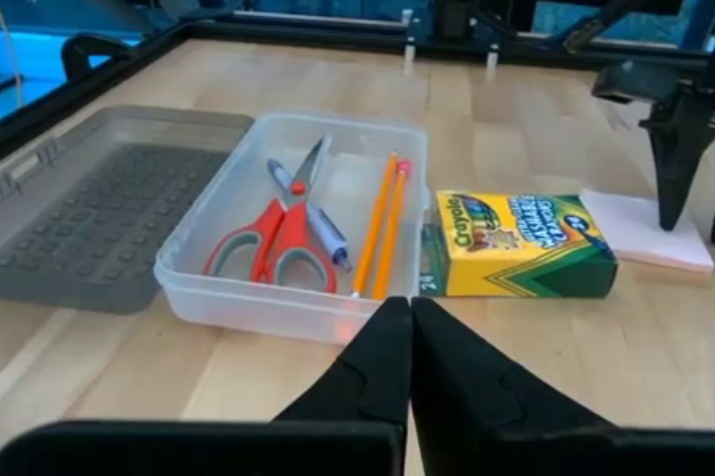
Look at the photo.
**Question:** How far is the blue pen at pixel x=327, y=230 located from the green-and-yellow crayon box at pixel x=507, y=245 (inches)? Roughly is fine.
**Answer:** About 4 in, straight-line.

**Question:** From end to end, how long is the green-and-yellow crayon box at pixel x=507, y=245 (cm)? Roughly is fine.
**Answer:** Approximately 11 cm.

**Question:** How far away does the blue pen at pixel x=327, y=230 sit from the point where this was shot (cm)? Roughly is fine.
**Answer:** 32 cm or so.

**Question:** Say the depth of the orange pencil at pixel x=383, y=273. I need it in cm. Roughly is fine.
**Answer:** Depth: 30 cm.

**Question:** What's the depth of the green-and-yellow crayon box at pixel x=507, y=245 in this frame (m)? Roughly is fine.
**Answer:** Roughly 0.30 m from the viewpoint.

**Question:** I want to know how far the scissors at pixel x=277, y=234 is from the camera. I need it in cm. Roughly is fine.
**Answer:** 32 cm.

